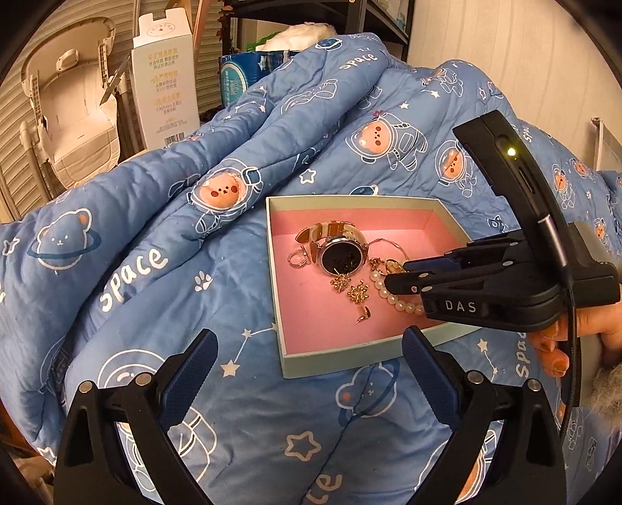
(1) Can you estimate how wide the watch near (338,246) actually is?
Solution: ~7 centimetres.
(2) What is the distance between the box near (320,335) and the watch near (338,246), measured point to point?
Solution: ~7 centimetres.
